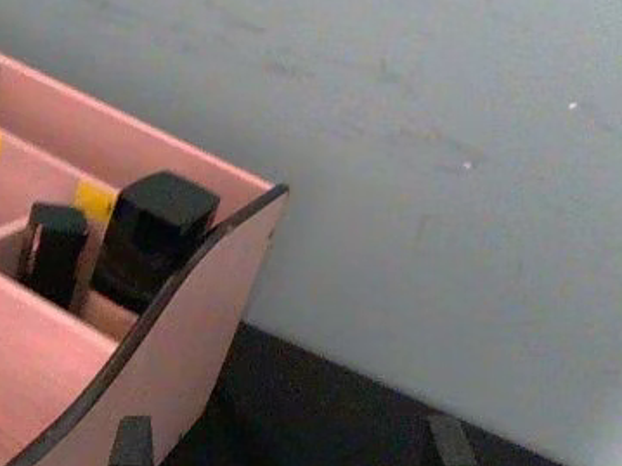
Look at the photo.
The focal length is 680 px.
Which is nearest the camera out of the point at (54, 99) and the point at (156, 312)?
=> The point at (156, 312)
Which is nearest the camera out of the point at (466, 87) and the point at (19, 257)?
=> The point at (19, 257)
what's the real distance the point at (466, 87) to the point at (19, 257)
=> 0.254 m
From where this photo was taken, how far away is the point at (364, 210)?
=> 0.423 m
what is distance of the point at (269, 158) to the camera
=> 0.423 m
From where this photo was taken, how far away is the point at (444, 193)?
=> 0.409 m
